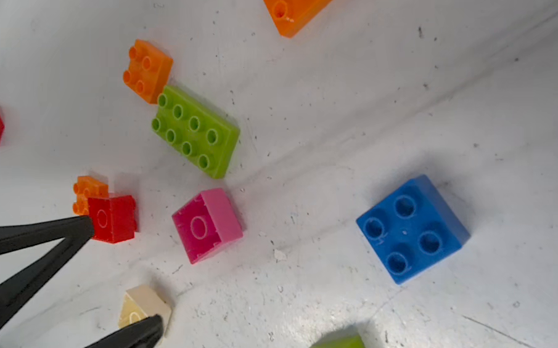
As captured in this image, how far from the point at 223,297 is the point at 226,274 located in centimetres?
1.5

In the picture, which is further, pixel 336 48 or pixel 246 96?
pixel 246 96

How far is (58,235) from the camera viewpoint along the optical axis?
22.3 cm

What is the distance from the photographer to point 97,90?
0.325m

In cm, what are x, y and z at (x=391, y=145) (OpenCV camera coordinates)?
(5.1, -1.2, 19.8)

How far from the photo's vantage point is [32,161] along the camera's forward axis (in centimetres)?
39.7

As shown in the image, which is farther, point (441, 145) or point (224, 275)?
point (224, 275)

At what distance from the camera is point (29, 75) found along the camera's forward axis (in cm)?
38.5

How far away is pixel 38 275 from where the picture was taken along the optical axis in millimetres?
228

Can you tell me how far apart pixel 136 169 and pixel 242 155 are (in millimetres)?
103

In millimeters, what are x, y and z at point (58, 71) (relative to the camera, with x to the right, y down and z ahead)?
(-198, -85, 355)

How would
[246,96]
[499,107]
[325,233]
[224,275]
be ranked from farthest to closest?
1. [224,275]
2. [246,96]
3. [325,233]
4. [499,107]

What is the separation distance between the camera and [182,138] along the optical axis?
0.861 feet

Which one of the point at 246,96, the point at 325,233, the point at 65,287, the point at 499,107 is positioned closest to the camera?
the point at 499,107

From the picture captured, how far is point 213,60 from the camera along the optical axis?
10.03 inches

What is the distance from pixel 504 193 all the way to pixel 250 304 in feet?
0.490

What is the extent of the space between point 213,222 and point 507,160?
0.477ft

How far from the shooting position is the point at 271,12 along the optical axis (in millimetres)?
212

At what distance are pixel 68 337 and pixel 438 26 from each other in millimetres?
400

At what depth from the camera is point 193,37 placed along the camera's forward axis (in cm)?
26.1

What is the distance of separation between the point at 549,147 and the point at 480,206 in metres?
0.032

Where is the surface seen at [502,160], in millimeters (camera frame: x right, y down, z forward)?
(88, -5, 174)

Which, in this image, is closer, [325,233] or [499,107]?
[499,107]
